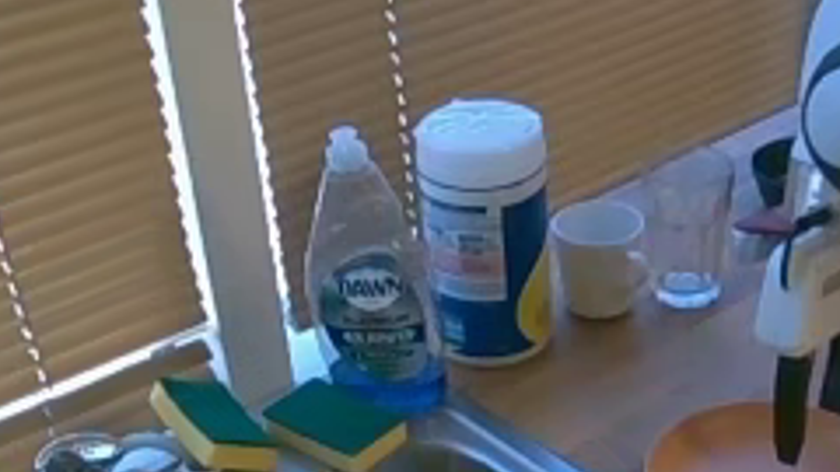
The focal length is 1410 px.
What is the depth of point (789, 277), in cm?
96.8
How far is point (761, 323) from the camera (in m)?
0.98
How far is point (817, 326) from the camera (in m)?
0.99
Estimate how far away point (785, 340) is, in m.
0.97
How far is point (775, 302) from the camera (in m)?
0.97
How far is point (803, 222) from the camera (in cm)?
96.9
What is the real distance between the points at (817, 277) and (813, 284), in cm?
0.7
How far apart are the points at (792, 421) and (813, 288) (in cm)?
11.8
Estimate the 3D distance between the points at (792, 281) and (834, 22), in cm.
18.2
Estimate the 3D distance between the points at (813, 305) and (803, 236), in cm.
4.9
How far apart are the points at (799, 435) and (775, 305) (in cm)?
11.9
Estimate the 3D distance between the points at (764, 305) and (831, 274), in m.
0.06
